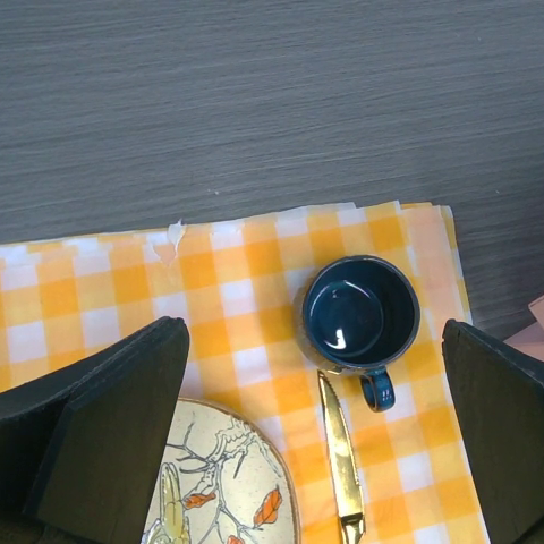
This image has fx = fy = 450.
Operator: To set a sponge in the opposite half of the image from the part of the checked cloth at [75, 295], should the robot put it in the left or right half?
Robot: right
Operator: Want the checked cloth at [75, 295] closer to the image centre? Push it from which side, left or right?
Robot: left
